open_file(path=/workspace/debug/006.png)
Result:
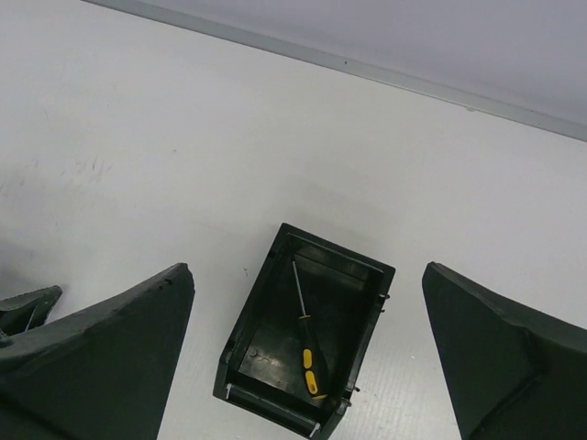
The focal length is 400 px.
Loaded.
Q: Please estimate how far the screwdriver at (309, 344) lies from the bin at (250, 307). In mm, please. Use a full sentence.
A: The distance separating the screwdriver at (309, 344) and the bin at (250, 307) is roughly 88 millimetres.
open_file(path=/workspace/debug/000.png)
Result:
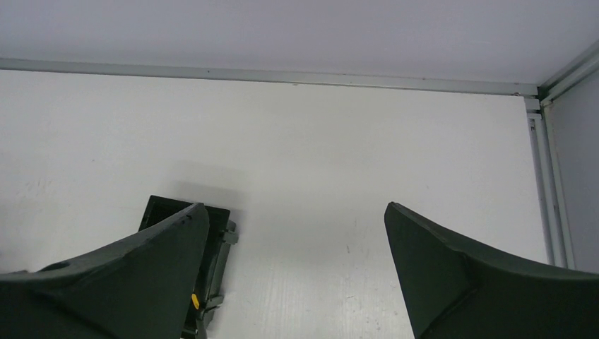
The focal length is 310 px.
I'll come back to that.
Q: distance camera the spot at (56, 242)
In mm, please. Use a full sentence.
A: Along the camera's viewing axis, the spot at (56, 242) is 497 millimetres out.
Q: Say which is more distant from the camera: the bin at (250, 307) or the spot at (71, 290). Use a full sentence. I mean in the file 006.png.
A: When the bin at (250, 307) and the spot at (71, 290) are compared by camera distance, the farther is the spot at (71, 290).
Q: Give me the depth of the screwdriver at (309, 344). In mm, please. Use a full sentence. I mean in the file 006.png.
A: Looking through the camera, the screwdriver at (309, 344) is about 415 millimetres away.
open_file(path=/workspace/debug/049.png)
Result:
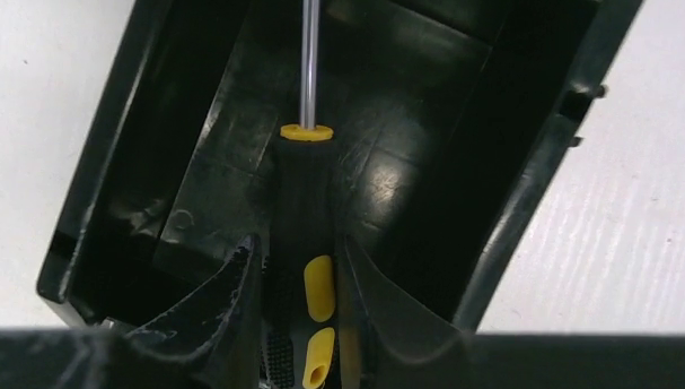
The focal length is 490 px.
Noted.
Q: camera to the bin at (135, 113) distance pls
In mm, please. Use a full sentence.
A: In camera coordinates, the bin at (135, 113) has a depth of 133 millimetres.
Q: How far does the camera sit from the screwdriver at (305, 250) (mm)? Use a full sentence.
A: Relative to the camera, the screwdriver at (305, 250) sits at a depth of 132 millimetres.
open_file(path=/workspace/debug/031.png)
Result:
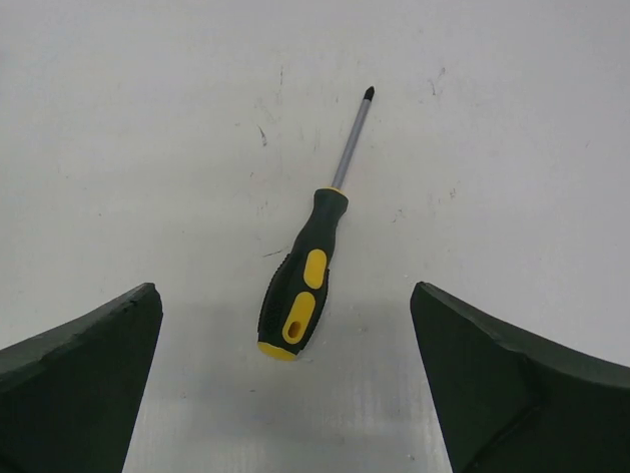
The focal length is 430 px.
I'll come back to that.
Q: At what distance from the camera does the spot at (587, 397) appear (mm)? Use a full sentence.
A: The estimated depth of the spot at (587, 397) from the camera is 65 millimetres.
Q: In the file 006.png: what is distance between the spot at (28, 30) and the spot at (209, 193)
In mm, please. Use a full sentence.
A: Going straight from the spot at (28, 30) to the spot at (209, 193) covers 355 millimetres.
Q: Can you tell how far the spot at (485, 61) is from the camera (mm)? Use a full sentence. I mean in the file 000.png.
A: The distance between the lens and the spot at (485, 61) is 500 millimetres.
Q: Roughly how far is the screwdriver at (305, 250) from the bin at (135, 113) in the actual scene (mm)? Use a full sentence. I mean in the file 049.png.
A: The segment joining the screwdriver at (305, 250) and the bin at (135, 113) has a length of 62 millimetres.
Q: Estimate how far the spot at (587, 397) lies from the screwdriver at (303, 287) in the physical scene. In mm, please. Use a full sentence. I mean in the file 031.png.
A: As the crow flies, the screwdriver at (303, 287) to the spot at (587, 397) is 128 millimetres.
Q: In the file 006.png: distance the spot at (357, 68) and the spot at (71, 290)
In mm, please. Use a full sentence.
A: The straight-line distance between the spot at (357, 68) and the spot at (71, 290) is 449 millimetres.
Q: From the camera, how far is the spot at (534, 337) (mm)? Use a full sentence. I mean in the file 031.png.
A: Seen from the camera, the spot at (534, 337) lies at a depth of 100 millimetres.
